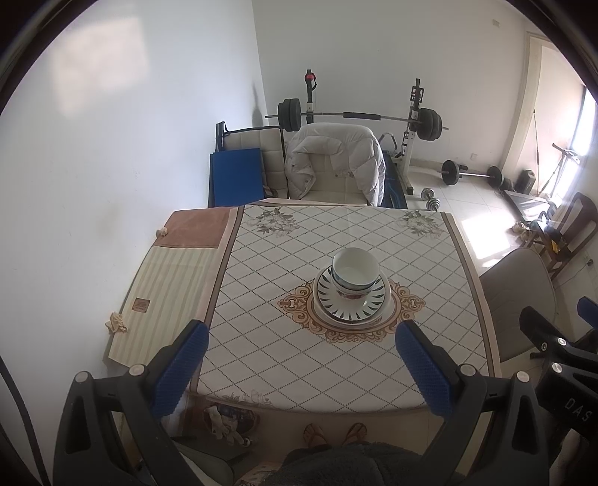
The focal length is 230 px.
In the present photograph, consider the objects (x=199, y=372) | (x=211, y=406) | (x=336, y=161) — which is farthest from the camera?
(x=336, y=161)

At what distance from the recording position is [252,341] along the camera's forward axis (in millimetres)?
552

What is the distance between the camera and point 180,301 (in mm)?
638

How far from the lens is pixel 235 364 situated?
51.5cm

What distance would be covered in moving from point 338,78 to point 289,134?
0.789 m

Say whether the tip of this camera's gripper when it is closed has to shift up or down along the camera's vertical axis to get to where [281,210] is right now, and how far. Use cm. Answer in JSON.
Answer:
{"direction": "up", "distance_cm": 20.2}

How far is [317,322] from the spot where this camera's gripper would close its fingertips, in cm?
47.0

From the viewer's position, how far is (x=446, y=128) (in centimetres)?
164.4

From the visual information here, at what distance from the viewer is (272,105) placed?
206.5cm

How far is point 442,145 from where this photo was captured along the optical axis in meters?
2.085

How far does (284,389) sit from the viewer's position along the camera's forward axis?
472mm

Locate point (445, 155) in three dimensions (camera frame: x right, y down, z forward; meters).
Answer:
(1.753, -1.193, 2.170)

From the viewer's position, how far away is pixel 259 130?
1215 millimetres

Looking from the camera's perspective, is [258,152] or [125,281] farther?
[258,152]

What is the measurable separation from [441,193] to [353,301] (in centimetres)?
210.9

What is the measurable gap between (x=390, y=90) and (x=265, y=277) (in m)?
2.237

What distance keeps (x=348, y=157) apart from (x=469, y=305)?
3.271 ft

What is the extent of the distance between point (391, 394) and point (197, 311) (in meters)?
0.571

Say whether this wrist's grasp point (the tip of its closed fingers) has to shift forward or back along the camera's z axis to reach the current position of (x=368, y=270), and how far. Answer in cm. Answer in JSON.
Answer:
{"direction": "forward", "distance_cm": 40.0}

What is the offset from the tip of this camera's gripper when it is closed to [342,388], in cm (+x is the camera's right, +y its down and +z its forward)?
(9.9, 27.9, 33.2)

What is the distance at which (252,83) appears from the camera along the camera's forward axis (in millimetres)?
1599

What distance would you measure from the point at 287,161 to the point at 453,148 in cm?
217.6

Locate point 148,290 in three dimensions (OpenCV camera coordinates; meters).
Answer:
(-0.532, 0.127, 0.670)

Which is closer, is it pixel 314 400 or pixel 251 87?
pixel 314 400

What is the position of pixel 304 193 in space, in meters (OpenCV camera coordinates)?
(0.025, -0.372, 1.368)

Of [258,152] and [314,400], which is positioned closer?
[314,400]

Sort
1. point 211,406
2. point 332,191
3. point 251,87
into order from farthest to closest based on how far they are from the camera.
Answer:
point 251,87 > point 332,191 > point 211,406
